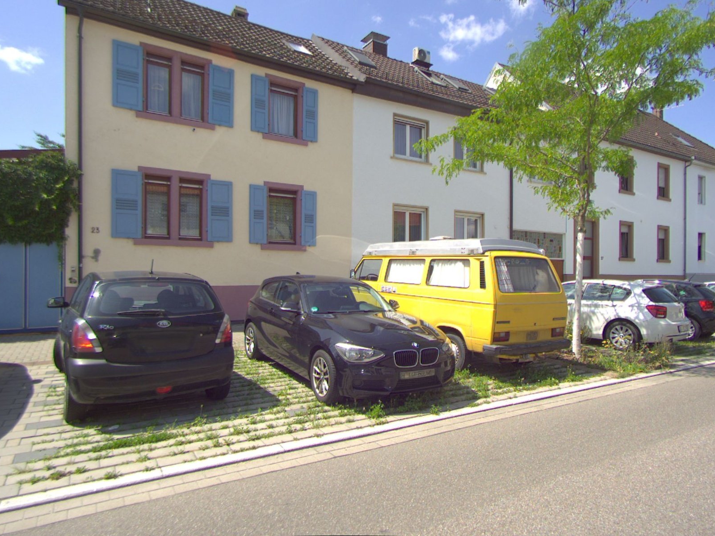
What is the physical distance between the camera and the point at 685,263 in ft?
79.9

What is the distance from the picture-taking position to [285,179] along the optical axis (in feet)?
40.8

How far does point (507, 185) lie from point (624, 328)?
9.05 m

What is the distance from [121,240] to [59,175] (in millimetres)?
1791

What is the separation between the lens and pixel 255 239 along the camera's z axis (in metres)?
11.9

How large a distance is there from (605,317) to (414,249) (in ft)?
16.5

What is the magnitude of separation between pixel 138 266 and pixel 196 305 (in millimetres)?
6756

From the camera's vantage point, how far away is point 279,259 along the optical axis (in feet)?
40.7

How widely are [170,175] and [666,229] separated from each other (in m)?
24.3

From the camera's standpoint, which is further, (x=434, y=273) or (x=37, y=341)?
(x=37, y=341)

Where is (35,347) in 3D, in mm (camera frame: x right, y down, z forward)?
(-5631, 1333, 7583)

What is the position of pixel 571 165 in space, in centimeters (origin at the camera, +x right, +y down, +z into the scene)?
(438, -202, 912)

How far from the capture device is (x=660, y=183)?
2335cm

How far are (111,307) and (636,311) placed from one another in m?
9.47

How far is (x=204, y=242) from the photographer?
36.8 ft

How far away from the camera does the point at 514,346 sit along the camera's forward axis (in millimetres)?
6356

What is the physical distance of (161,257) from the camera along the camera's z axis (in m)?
10.7

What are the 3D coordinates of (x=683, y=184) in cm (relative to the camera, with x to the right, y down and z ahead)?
(1755, -432, 2413)

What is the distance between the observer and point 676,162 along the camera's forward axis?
2379 cm

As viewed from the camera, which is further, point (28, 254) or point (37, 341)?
point (28, 254)

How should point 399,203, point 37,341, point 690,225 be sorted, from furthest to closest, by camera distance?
1. point 690,225
2. point 399,203
3. point 37,341

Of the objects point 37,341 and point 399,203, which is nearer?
point 37,341

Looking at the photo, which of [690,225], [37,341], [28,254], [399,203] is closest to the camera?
[37,341]
